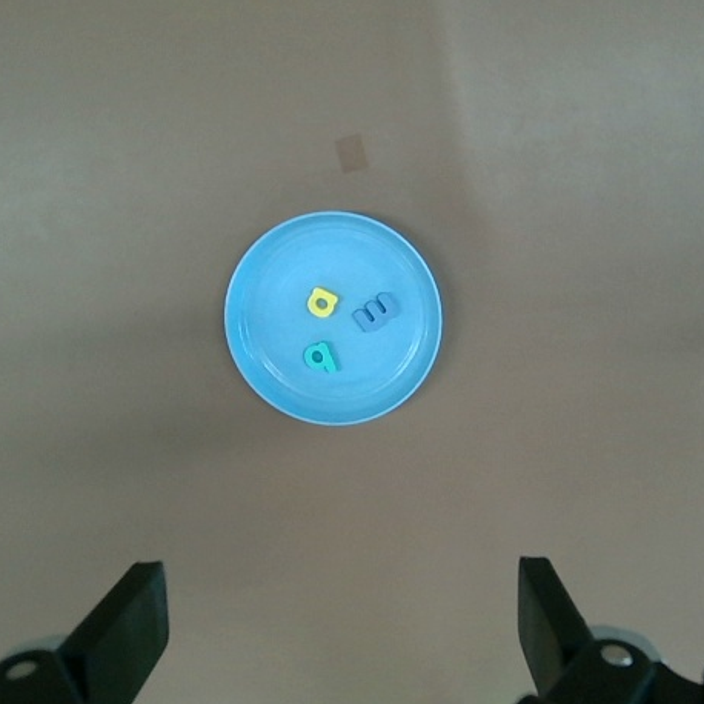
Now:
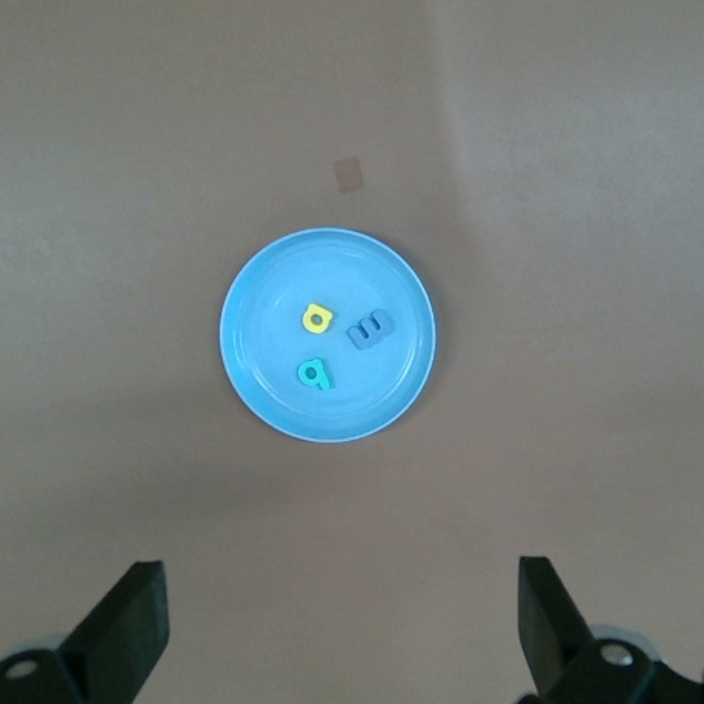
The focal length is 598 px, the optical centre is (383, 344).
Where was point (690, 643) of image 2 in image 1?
[690, 609]
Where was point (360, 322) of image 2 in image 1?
[366, 305]
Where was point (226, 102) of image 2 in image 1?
[222, 78]
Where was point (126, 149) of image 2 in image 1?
[121, 130]
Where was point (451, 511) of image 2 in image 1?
[457, 488]
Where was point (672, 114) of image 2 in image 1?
[689, 83]
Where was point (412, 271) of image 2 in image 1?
[418, 253]
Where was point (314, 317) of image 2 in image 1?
[319, 301]
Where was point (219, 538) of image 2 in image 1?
[230, 516]
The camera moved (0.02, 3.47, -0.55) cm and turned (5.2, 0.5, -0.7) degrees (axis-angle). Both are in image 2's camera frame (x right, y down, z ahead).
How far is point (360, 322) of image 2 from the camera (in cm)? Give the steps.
Match in image 1: (366, 305)
Lens distortion: small
Corrected for the turn = (366, 305) rotated by (-5.2, -0.5, 0.7) degrees = (361, 359)
Parallax in y = 359 - 322 = 37 px
Pixels from centre = 359 - 344 = 15 px
Depth = (focal length · move down - pixels from centre · move ahead) / parallax = (598 · 3.47 - 15 · (-0.55)) / 37 = (2075.06 - (-8.25)) / 37 = 2083.31 / 37 = 56.3 cm
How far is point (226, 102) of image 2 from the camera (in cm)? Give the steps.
Match in image 1: (222, 78)
Lens distortion: small
Corrected for the turn = (222, 78) rotated by (-5.2, -0.5, 0.7) degrees = (225, 138)
Parallax in y = 138 - 102 = 36 px
Pixels from centre = 138 - 344 = -206 px
Depth = (focal length · move down - pixels from centre · move ahead) / parallax = (598 · 3.47 - (-206) · (-0.55)) / 36 = (2075.06 - 113.3) / 36 = 1961.76 / 36 = 54.5 cm
